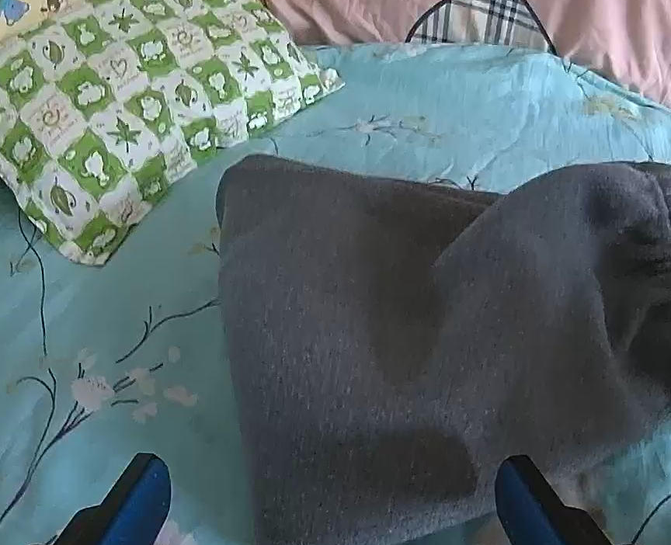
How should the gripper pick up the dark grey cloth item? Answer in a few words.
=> Pinch a fabric edge and lift slowly
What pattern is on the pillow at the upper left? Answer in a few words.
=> Green and white checks with small pictures
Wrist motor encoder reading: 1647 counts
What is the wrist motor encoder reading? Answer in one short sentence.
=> The wrist motor encoder reads 1647 counts.
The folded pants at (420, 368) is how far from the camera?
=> 14.2 centimeters.
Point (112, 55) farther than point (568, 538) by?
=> 26.7 centimeters.
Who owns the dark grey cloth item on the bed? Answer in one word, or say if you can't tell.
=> Unknown
